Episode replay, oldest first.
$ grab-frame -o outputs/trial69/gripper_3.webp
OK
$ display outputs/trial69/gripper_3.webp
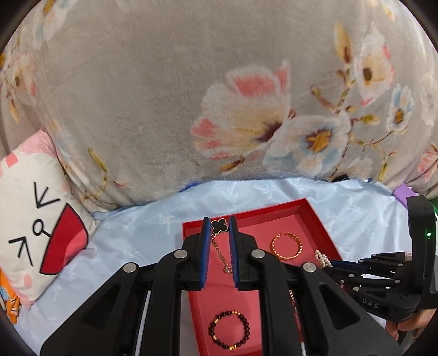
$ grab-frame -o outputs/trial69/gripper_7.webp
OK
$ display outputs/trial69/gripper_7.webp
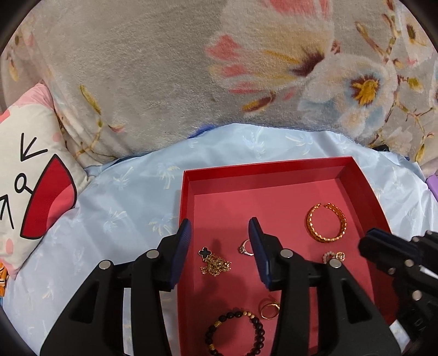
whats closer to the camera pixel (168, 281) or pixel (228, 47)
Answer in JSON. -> {"answer": "pixel (168, 281)"}
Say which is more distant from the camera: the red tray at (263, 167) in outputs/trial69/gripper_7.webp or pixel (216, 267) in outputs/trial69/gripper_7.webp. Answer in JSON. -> {"answer": "red tray at (263, 167) in outputs/trial69/gripper_7.webp"}
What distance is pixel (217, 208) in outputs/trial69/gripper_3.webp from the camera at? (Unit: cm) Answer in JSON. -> {"answer_cm": 35.0}
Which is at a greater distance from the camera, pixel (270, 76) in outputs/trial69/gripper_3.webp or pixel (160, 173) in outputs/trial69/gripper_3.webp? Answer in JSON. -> {"answer": "pixel (160, 173) in outputs/trial69/gripper_3.webp"}
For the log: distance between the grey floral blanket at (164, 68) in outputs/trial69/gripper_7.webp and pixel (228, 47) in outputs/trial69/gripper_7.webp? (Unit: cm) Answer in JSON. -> {"answer_cm": 9.3}
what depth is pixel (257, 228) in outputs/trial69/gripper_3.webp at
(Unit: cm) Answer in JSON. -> {"answer_cm": 31.4}
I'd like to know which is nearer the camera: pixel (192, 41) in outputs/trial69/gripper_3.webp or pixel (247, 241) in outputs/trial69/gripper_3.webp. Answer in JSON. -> {"answer": "pixel (247, 241) in outputs/trial69/gripper_3.webp"}
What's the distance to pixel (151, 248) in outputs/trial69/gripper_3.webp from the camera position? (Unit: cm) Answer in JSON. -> {"answer_cm": 29.2}
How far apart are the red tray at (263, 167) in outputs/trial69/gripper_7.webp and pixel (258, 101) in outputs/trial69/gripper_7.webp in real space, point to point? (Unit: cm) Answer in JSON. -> {"answer_cm": 10.9}
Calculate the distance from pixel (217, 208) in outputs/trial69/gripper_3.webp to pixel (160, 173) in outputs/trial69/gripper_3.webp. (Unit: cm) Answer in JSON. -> {"answer_cm": 14.2}
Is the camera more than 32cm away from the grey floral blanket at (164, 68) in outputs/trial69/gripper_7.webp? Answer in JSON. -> {"answer": false}
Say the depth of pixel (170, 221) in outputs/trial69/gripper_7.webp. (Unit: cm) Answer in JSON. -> {"answer_cm": 21.7}
